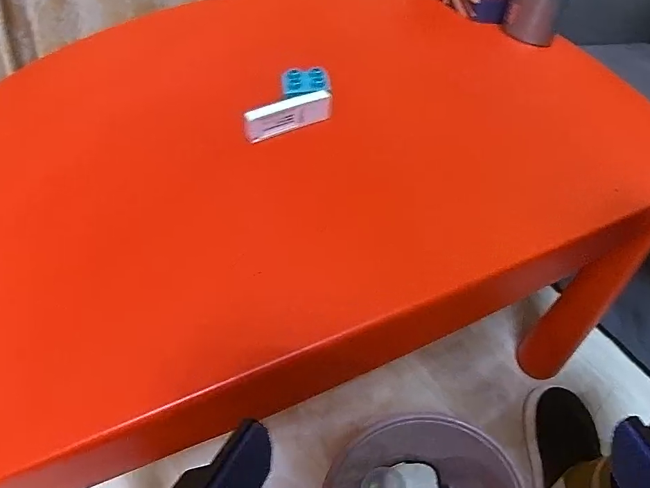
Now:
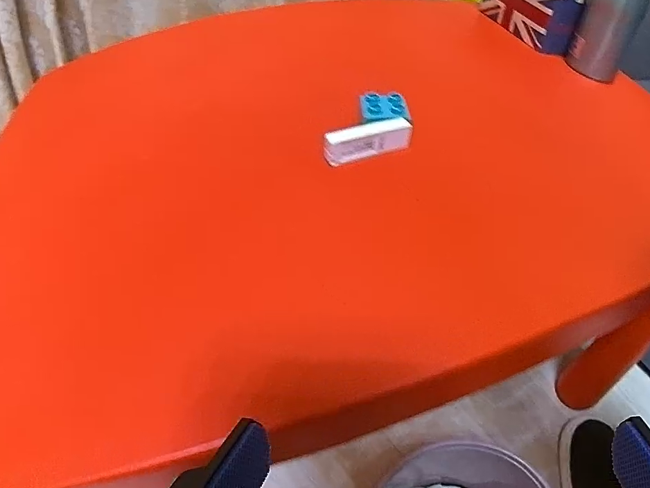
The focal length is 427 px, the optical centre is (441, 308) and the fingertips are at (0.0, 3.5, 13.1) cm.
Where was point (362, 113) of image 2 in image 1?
[283, 90]
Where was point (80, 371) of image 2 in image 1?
[33, 360]
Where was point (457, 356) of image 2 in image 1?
[381, 311]
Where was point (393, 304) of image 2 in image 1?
[310, 266]
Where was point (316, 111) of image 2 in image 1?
[240, 93]
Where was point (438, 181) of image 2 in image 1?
[358, 148]
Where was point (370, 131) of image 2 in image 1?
[289, 105]
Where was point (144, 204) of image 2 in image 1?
[80, 197]
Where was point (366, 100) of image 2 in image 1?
[287, 76]
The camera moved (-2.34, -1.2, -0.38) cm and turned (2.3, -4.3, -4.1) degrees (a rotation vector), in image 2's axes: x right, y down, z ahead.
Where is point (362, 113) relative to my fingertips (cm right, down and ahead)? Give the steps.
Same point in image 1: (283, 90)
Lens distortion: too large to triangulate
Depth: about 26.1 cm
Right of the camera: about -5.3 cm
Down from the camera: about -13.0 cm
From the fingertips = (right, down, depth) - fingertips = (-5.3, -13.0, 26.1) - (0.0, 3.5, 13.1) = (-5.3, -16.5, 13.0) cm
Would closing now pinch that exact spot? no
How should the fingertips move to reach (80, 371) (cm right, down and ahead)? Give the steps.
Same point in image 1: (33, 360)
Lens distortion: too large to triangulate
Depth: about 14.5 cm
Right of the camera: about -16.9 cm
Down from the camera: about 3.0 cm
From the fingertips = (right, down, depth) - fingertips = (-16.9, 3.0, 14.5) - (0.0, 3.5, 13.1) = (-16.9, -0.5, 1.4) cm
Would closing now pinch that exact spot? no
